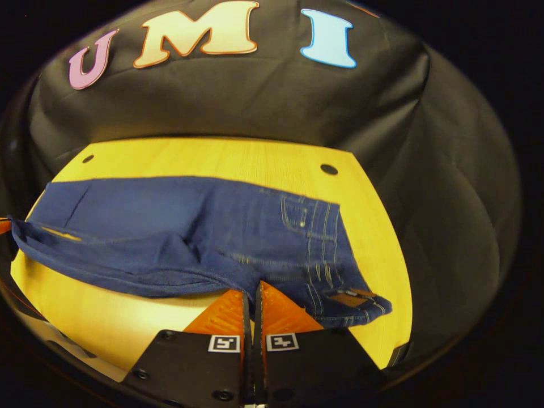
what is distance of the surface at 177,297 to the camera Close to 8 inches.
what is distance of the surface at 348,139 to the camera Close to 23 inches.
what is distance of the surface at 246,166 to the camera Close to 18 inches.
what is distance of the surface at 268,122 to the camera Close to 20 inches.
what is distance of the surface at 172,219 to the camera Close to 11 inches.
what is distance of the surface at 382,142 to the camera Close to 23 inches.
